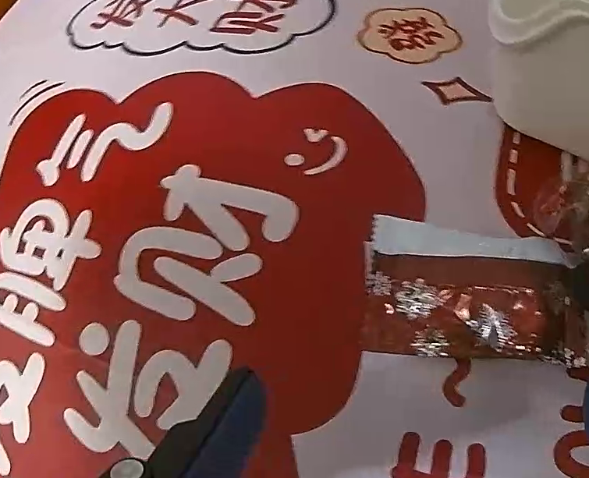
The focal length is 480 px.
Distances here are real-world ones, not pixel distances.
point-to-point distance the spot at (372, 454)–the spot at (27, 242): 20.8 cm
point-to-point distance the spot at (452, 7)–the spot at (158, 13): 19.9 cm
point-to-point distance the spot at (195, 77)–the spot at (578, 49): 20.1 cm
